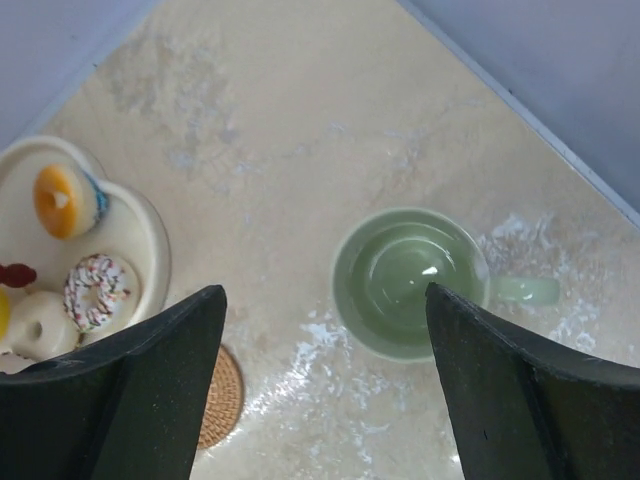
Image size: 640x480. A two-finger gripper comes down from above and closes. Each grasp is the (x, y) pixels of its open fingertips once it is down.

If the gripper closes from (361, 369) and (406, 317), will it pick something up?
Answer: Yes

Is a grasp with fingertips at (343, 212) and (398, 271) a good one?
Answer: Yes

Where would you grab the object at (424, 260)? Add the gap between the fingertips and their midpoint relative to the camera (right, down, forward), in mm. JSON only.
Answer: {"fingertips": [[365, 214], [498, 275]], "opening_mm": 90, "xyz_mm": [63, -2, 247]}

